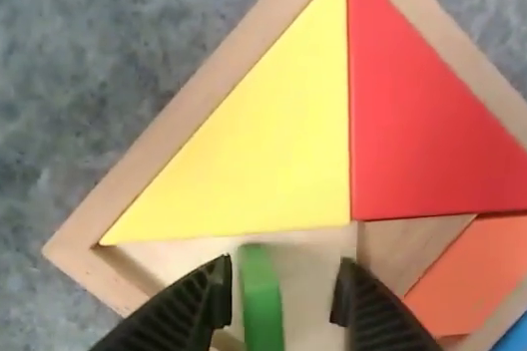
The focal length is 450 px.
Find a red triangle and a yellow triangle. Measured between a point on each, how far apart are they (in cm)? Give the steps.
Red triangle: pixel (432, 154), depth ~ 12.6 cm
Yellow triangle: pixel (263, 169), depth ~ 12.2 cm
Gap across the image ~ 4.7 cm
Depth gap = 12.6 - 12.2 = 0.4 cm
Total distance = sqrt(gap across the image**2 + depth gap**2) = sqrt(4.7**2 + 0.4**2) = 4.7 cm
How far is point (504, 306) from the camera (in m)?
0.138
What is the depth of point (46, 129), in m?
0.122
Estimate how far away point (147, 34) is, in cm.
12.2
